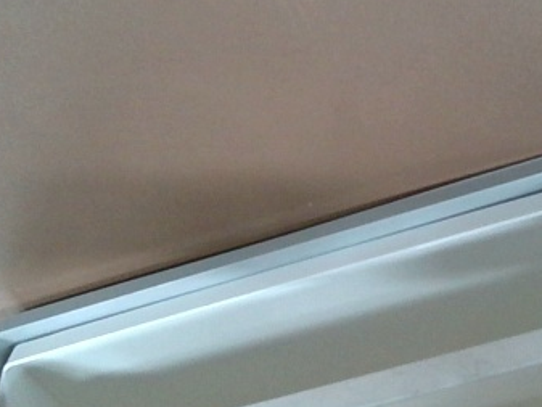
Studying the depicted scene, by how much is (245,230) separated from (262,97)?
0.201 ft

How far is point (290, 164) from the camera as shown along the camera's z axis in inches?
9.72

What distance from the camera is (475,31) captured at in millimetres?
213

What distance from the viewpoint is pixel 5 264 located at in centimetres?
28.2

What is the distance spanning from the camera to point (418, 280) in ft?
0.803

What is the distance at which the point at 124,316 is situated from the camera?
27.1 cm

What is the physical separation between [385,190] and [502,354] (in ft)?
0.301

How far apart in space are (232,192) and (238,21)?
0.069m

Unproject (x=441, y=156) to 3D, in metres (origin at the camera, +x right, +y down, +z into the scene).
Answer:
(0.067, -0.018, 0.241)

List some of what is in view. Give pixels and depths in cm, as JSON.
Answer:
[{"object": "pale drawer fronts", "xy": [356, 386], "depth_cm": 19.0}]

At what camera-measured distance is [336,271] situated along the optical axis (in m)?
0.243

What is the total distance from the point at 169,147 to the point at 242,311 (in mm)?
72

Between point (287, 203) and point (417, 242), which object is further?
point (287, 203)

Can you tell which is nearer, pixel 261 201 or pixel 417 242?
pixel 417 242

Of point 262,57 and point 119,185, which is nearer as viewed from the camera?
point 262,57

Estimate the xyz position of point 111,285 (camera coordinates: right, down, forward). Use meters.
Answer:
(-0.070, 0.037, 0.287)

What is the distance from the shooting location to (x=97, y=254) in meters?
0.277

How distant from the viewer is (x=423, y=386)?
0.181 m
